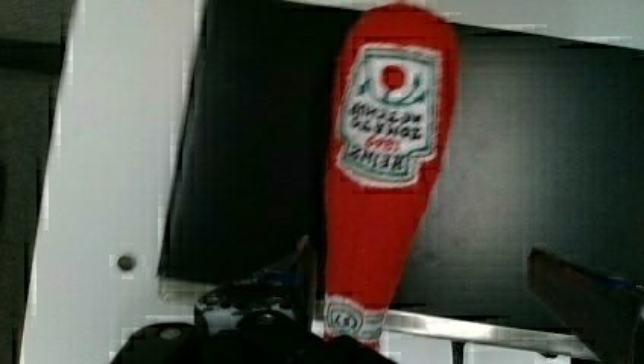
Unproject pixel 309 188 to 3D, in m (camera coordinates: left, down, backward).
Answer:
(0.015, 0.009, -0.343)

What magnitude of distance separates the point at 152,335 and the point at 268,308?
0.085 ft

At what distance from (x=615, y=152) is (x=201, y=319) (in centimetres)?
34.0

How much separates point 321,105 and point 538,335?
23.2 cm

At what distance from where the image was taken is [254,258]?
1.119ft

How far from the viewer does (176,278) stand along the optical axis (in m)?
0.344

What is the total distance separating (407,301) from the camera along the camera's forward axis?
0.344 m

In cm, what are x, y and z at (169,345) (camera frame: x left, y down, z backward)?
(3.1, 3.2, -9.0)

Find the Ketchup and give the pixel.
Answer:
(388, 188)

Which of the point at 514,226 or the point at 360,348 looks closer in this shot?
the point at 360,348

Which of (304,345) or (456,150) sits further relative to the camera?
(456,150)

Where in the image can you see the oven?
(251, 152)

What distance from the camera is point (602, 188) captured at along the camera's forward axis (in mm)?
344

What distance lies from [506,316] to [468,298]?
30 mm

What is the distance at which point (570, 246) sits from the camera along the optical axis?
342mm

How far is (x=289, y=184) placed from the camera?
344 mm

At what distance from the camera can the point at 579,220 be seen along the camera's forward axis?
1.126ft

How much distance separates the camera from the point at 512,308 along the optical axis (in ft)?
1.123
